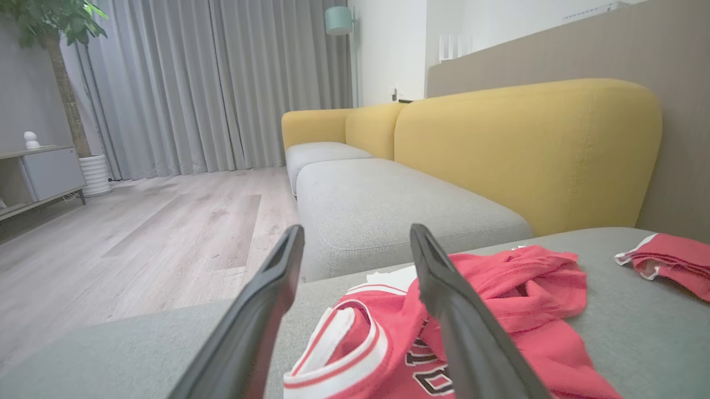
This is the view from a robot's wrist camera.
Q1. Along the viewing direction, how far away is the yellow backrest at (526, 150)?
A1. 0.75 meters

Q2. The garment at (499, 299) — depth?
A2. 0.26 meters

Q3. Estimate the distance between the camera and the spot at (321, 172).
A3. 1.20 meters

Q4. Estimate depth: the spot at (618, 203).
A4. 0.67 meters

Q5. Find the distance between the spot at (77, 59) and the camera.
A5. 2.54 meters

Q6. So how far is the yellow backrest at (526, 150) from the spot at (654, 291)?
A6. 0.52 meters

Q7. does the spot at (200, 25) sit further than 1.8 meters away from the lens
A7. yes

